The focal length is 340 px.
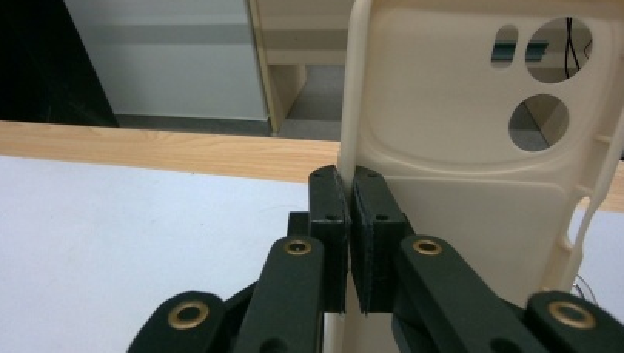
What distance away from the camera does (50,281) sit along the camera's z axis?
224 mm

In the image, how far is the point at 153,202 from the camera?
0.28 m

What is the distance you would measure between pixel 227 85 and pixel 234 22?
0.27 metres

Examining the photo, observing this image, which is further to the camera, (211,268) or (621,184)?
(621,184)

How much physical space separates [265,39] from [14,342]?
1.25 m

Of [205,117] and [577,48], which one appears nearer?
[577,48]

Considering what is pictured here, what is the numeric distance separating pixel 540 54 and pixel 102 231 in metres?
1.31

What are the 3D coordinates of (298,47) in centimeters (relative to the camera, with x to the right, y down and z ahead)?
(-5.3, -49.5, 127.4)

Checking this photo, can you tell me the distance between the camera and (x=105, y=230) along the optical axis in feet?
0.84

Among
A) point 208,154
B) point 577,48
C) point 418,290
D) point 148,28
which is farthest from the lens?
point 148,28

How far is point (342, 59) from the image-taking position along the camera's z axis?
1.26m

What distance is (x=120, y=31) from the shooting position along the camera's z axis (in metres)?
1.35

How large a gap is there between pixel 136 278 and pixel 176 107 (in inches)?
57.45

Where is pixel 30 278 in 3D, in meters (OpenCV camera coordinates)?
(-0.191, 0.069, 0.227)

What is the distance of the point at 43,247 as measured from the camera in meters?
0.25

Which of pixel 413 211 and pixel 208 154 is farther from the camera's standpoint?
pixel 208 154

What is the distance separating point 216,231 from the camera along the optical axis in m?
0.25

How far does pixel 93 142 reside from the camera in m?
0.41

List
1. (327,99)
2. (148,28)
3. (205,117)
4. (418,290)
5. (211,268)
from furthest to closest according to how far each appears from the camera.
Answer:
(327,99)
(205,117)
(148,28)
(211,268)
(418,290)

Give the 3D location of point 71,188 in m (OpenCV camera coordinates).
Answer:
(-0.218, 0.011, 0.303)

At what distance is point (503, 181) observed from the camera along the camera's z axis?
10.5 cm

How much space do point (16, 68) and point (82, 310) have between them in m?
1.36

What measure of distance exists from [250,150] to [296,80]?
4.785ft
